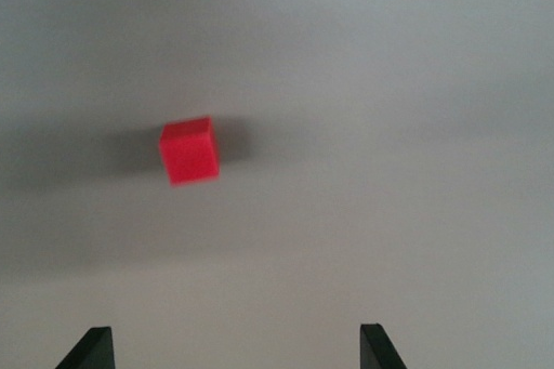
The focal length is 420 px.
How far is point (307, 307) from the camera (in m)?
0.414
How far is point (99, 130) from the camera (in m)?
0.310
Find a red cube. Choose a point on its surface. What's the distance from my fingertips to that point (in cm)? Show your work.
Where the fingertips would meet: pixel (238, 332), depth ≈ 16.4 cm
Red cube: pixel (187, 141), depth ≈ 28.3 cm
Ahead = object depth − fingertip depth = 28.3 − 16.4 = 11.9 cm
Right of the fingertips ≈ -4.2 cm
Down from the fingertips ≈ -8.6 cm
Straight-line distance = √(ahead² + right² + down²) = √(11.9² + (-4.2)² + (-8.6)²) = 15.3 cm
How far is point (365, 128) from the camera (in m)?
0.325
